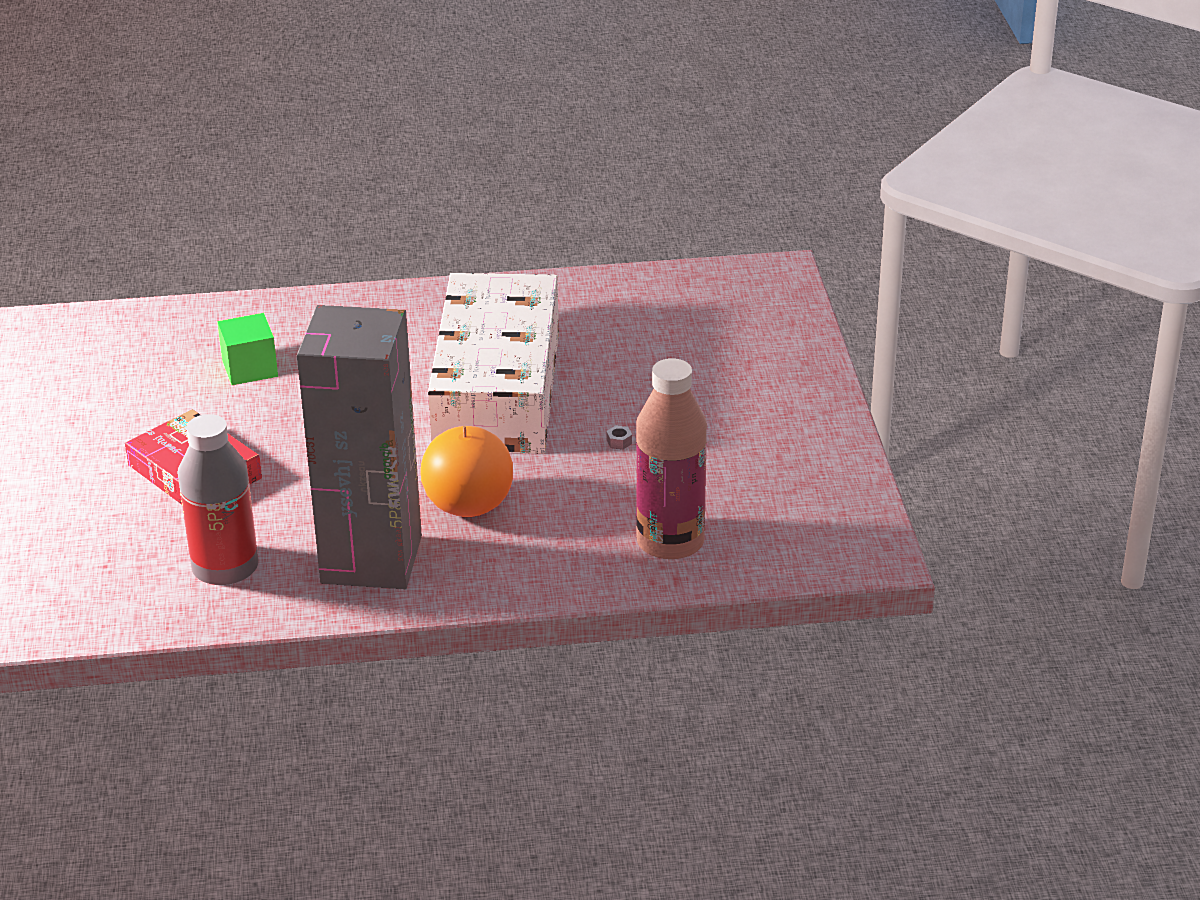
> I want to know how far the bottle at (216, 505) is from the camera.
About 6.0 ft from the camera.
> Determine whether the box at (497, 358) is located at a distance greater than 10 ft from the camera.
No
> Determine whether the cube at (247, 349) or the spot at pixel (150, 816) is closer to the camera.
Looks like the cube at (247, 349).
> Give me the range from the camera to the spot at pixel (639, 686).
It's 9.5 ft away.
